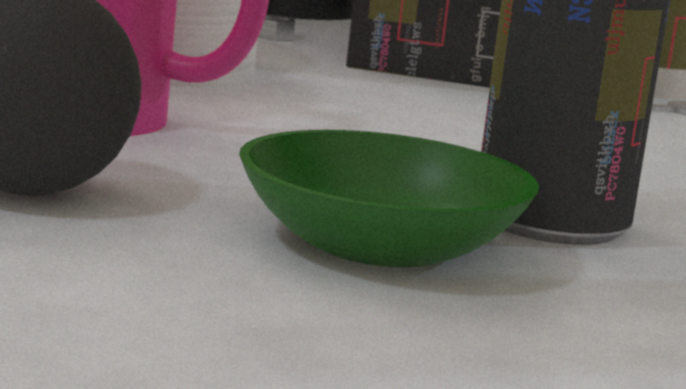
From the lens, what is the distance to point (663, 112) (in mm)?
734

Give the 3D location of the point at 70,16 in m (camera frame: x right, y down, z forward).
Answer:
(-0.081, -0.053, 0.462)

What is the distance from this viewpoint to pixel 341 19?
89.2cm

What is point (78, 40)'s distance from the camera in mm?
459

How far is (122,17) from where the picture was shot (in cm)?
56.0

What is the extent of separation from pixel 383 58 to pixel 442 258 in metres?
0.307

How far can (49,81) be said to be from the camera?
1.486ft

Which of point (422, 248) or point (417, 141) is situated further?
point (417, 141)

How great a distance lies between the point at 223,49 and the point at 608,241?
16.1cm

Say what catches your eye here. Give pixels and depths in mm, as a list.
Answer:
- bowl [386, 182]: 509 mm

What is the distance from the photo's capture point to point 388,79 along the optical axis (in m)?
0.738

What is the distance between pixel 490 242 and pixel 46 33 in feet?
0.500

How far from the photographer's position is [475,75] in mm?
743

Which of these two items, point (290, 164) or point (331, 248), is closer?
point (331, 248)

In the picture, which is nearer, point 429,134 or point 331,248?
point 331,248

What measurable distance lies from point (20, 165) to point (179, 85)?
0.212 metres

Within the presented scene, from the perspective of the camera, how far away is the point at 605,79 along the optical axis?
1.591 ft

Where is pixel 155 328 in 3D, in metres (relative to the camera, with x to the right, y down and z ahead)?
(-0.047, 0.033, 0.390)
